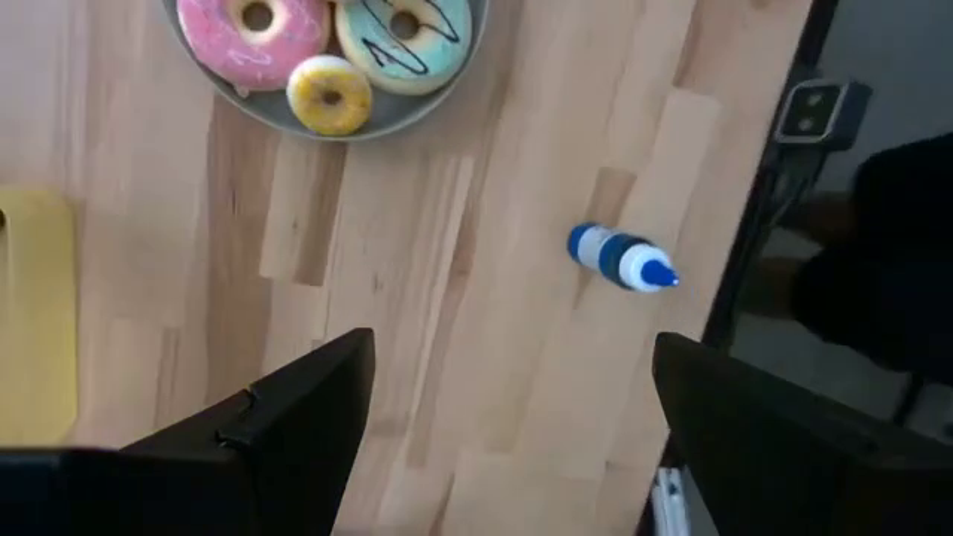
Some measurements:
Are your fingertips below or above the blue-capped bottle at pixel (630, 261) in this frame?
below
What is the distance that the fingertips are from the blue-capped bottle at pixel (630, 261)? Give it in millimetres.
198 mm
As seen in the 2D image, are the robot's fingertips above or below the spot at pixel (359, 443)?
above
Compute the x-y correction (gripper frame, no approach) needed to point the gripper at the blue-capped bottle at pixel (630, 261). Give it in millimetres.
79 mm right; 37 mm down
